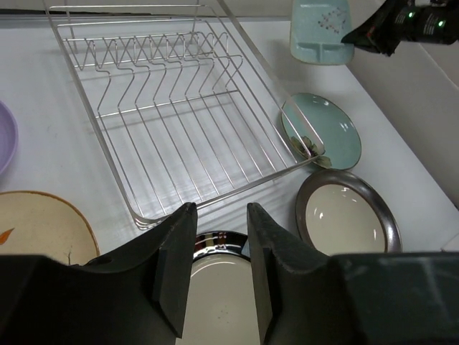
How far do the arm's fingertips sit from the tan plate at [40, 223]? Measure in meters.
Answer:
0.315 m
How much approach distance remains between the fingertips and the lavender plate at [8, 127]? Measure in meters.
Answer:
0.220 m
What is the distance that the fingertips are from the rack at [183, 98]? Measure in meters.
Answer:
0.427 m
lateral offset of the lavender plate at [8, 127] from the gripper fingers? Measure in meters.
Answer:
0.308 m to the left
